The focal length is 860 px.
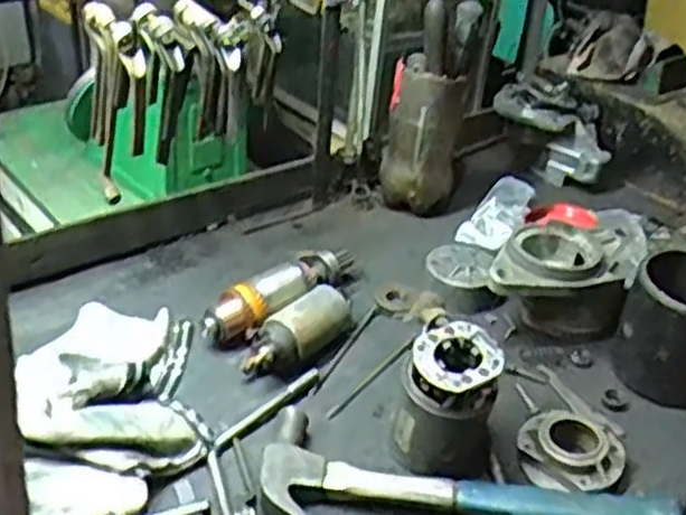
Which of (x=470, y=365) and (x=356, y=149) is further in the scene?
(x=356, y=149)

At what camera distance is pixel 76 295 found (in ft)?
3.009

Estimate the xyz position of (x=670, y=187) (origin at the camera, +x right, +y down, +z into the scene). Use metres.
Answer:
(0.435, -0.093, 1.136)

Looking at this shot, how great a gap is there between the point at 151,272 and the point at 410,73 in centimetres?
38.5

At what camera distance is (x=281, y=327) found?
0.807 meters

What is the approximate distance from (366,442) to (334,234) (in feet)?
1.094

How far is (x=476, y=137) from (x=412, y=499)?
0.665 meters

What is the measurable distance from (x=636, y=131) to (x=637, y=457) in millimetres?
553

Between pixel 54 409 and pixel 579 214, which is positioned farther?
pixel 579 214

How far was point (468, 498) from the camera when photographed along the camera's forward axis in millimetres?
689

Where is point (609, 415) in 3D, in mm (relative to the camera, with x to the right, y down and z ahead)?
(249, 148, 803)

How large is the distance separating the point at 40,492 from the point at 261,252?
1.381 feet

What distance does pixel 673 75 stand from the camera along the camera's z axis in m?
1.182

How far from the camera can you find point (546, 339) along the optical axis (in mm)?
881

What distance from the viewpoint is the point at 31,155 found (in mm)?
1257

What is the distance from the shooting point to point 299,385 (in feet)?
2.613

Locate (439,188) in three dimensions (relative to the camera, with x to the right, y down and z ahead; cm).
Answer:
(12.1, -8.7, 108.8)

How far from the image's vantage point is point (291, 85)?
132.1 centimetres

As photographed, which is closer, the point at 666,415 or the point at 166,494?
the point at 166,494

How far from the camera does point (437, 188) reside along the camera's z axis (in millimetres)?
1085

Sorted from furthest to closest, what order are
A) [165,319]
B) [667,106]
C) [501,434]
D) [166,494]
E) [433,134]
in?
[667,106] → [433,134] → [165,319] → [501,434] → [166,494]

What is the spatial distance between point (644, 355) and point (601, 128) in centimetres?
48.7

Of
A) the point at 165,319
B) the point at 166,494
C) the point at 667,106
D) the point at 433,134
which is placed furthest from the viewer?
the point at 667,106
